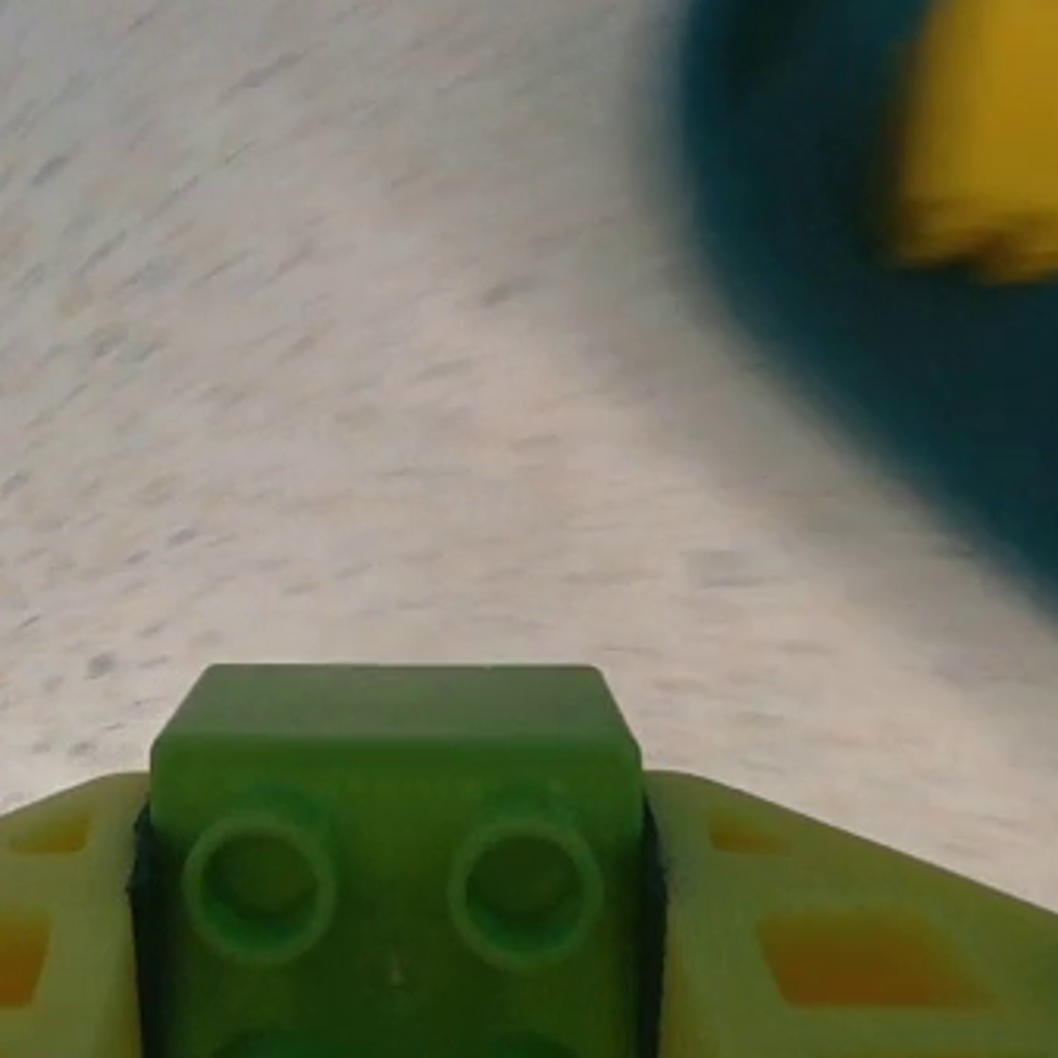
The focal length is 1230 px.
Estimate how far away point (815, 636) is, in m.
0.220
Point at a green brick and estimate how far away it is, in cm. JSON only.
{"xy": [402, 846], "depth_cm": 7.7}
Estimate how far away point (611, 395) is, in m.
0.228
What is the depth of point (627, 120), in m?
0.234
